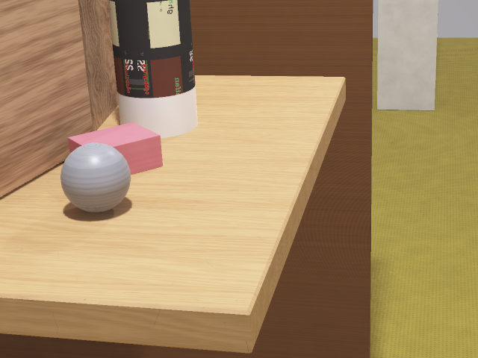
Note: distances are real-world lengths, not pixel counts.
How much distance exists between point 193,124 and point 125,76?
0.271 ft

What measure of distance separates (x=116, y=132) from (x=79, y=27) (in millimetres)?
101

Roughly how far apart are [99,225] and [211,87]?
0.38 meters

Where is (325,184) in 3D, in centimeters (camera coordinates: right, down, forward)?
(13.1, 0.9, 134.4)

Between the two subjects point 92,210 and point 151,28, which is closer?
point 92,210

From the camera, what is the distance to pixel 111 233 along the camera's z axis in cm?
64.3

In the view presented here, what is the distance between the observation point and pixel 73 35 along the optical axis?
0.78m

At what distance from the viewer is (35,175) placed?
750 mm

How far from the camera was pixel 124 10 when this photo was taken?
80.1 cm

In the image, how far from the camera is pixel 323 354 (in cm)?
145.5

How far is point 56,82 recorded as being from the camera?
763mm

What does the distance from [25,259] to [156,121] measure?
259 mm

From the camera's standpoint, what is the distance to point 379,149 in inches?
135.03

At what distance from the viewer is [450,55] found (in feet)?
15.61

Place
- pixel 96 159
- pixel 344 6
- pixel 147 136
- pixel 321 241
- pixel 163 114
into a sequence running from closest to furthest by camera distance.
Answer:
pixel 96 159
pixel 147 136
pixel 163 114
pixel 344 6
pixel 321 241

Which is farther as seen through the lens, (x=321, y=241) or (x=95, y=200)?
(x=321, y=241)

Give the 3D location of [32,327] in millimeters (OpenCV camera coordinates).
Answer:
(-132, 95, 567)
